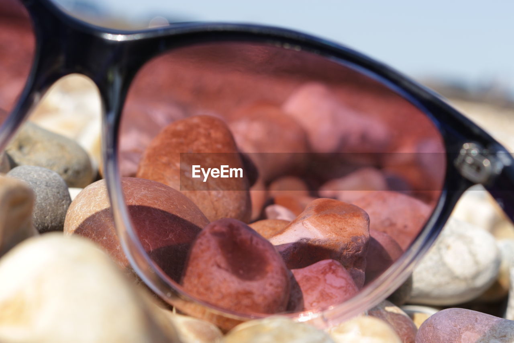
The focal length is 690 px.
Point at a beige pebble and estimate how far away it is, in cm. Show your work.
Position in the image: (327, 237)
Edge pixels: (270, 238), (369, 238)
Span in the image = 369 - 270 = 99 px
Real span ≈ 1.7 cm
Depth = focal length * real span / span in the image = 690 * 1.7 / 99 = 11.8 cm
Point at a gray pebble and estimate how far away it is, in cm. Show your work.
Position in the image: (52, 154)
Edge pixels: (15, 137), (93, 173)
Span in the image = sqrt((93 - 15)^2 + (173 - 137)^2) = 86 px
Real span ≈ 1.9 cm
Depth = focal length * real span / span in the image = 690 * 1.9 / 86 = 15.2 cm
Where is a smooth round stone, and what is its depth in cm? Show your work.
Position in the image: (147, 218)
Edge pixels: (69, 207), (198, 233)
Span in the image = sqrt((198 - 69)^2 + (233 - 207)^2) = 132 px
Real span ≈ 2.2 cm
Depth = focal length * real span / span in the image = 690 * 2.2 / 132 = 11.5 cm
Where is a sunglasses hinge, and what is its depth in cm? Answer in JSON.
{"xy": [477, 163], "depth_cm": 10.8}
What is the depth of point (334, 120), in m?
0.176
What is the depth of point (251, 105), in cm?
17.3
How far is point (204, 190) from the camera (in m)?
0.129
